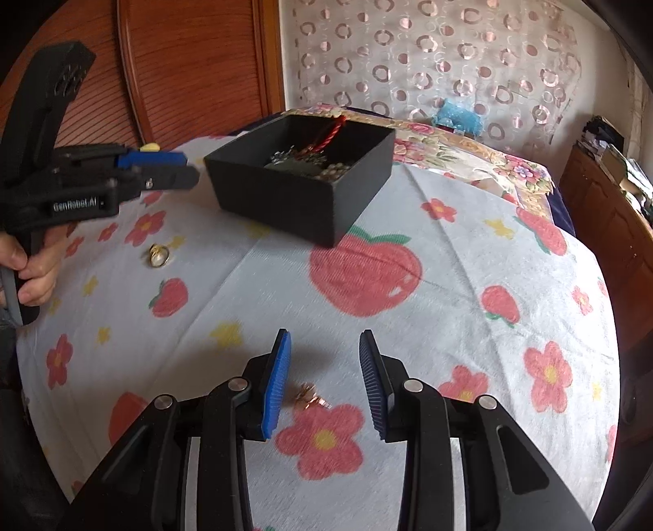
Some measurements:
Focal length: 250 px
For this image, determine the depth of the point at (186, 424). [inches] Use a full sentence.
Relative to the camera, the point at (186, 424) sits at a depth of 2.5 inches.
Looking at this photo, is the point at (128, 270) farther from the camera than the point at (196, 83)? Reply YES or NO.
NO.
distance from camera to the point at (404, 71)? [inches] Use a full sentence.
The camera's distance to the point at (404, 71) comes out to 53.0 inches.
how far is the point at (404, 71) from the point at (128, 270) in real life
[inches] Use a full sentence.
The real-world distance between the point at (128, 270) and the point at (404, 71) is approximately 81.1 inches.
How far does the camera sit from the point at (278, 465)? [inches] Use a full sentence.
The distance from the camera to the point at (278, 465) is 3.8 inches.
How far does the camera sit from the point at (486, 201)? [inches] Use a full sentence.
The camera sees the point at (486, 201) at a depth of 8.9 inches.
